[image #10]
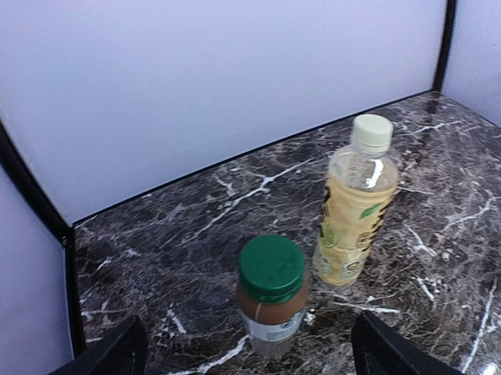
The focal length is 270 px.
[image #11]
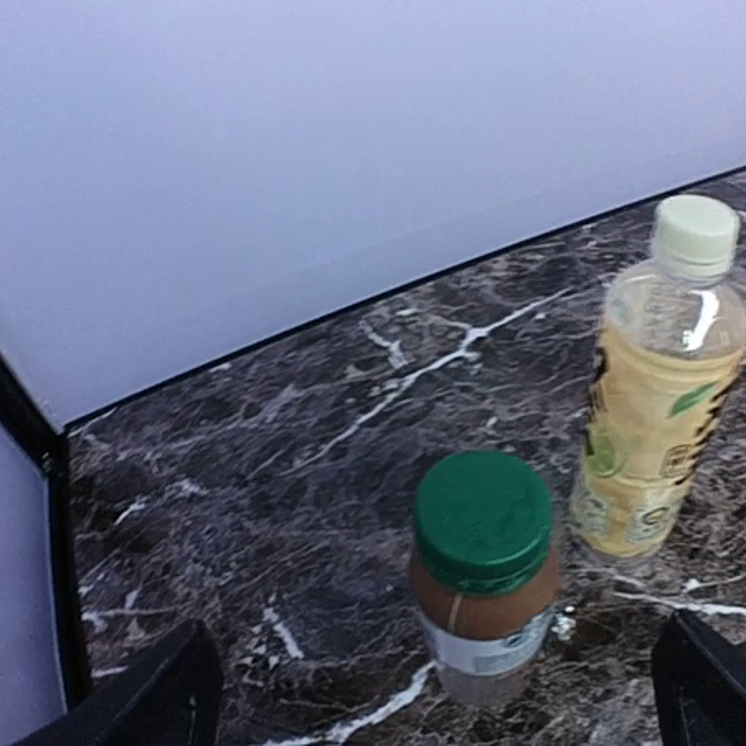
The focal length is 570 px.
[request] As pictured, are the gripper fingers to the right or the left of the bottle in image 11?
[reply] left
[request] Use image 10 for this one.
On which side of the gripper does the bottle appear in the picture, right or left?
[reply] right
